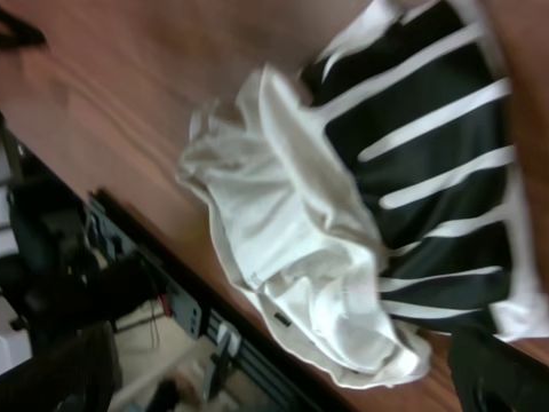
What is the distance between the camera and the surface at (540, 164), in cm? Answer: about 18 centimeters
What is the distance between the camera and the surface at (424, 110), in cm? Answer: about 17 centimeters
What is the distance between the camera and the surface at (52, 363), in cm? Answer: about 7 centimeters
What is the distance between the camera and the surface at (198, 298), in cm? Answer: about 41 centimeters
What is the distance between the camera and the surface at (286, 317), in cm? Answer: about 27 centimeters
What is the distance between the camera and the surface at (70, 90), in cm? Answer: about 48 centimeters
